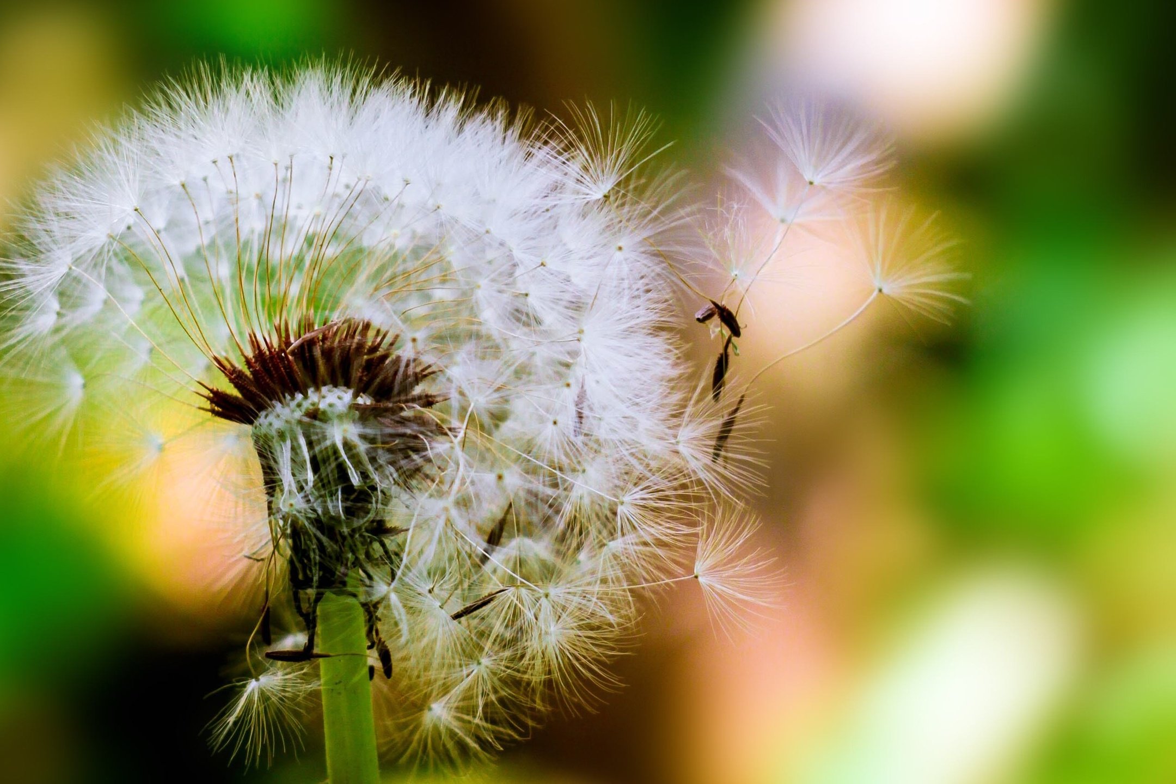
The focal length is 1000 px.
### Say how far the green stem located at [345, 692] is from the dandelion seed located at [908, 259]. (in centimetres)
4.2 cm

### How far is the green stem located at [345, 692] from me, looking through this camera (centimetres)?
5.3 cm

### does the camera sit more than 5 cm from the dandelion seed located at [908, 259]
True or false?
true

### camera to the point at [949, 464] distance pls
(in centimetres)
6.3 cm

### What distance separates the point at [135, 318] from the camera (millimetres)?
55 mm

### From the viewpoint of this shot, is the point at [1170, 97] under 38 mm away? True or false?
false

